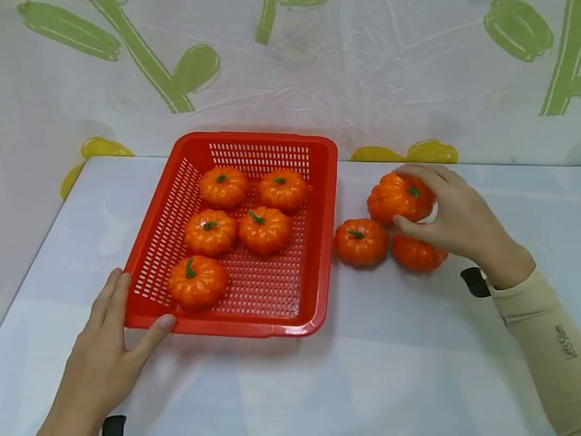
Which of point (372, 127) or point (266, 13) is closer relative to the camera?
point (266, 13)

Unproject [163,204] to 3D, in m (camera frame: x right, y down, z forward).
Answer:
(-0.184, -0.023, 0.588)

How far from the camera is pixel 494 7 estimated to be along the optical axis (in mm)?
460

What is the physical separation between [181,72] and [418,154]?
42.7 centimetres

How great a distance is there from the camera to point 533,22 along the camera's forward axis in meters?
0.469

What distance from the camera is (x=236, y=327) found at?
0.485 m

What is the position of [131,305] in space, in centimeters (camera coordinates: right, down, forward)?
(-19.4, 11.8, 50.7)

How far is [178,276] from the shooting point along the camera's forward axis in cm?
56.9

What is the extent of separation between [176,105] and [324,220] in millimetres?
335

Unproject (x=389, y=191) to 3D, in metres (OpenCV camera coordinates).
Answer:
(0.128, -0.038, 0.488)

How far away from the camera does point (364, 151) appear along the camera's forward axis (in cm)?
69.7

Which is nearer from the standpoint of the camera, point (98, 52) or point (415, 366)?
point (415, 366)

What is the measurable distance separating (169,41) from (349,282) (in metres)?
0.471

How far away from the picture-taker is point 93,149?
29.76 inches

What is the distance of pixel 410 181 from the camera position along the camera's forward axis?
1.620ft

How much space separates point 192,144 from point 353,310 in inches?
15.35

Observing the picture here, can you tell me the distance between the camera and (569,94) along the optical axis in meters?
0.553

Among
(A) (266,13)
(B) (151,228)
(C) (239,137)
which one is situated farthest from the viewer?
(C) (239,137)

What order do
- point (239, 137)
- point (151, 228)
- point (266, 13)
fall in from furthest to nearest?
1. point (239, 137)
2. point (151, 228)
3. point (266, 13)

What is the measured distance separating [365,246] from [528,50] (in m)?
0.391

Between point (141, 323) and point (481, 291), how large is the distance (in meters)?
0.420

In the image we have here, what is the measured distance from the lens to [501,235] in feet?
1.362
